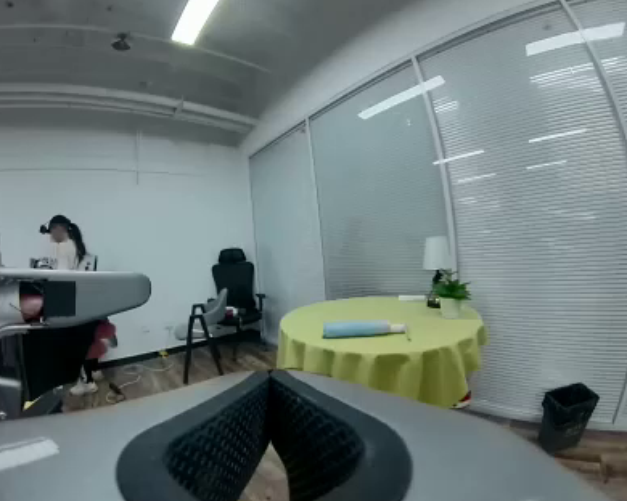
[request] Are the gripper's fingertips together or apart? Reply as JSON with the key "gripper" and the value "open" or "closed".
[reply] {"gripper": "closed"}
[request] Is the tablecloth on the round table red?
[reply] No, the tablecloth is yellow-green.
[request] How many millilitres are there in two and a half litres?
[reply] 2,500 millilitres
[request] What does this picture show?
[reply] It shows an office-like room with a cloth-covered round table holding a folded light blue umbrella, a lamp and a potted plant, along with a black office chair, a bin, a person at the left and the black gripper fingers in front.
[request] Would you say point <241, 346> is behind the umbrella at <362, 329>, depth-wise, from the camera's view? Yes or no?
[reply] Yes.
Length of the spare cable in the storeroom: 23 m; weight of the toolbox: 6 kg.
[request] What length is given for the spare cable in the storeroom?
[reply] The spare cable's length is given as 23 m.
